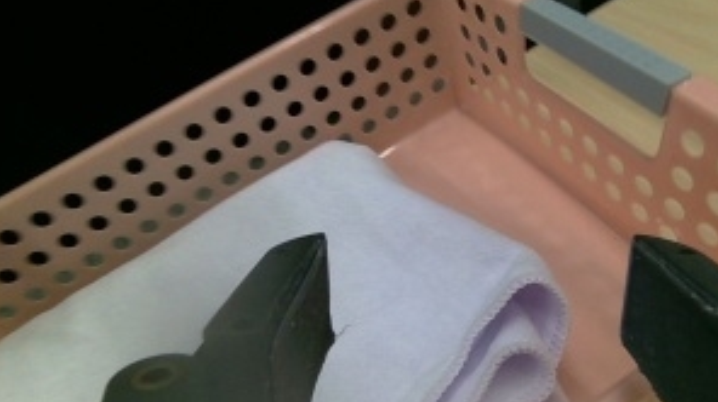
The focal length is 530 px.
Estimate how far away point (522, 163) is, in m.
0.27
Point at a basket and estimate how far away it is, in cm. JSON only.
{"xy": [697, 168], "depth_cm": 17.2}
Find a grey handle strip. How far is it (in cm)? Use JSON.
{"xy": [602, 52], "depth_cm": 18.6}
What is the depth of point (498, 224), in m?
0.26
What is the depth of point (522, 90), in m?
0.25
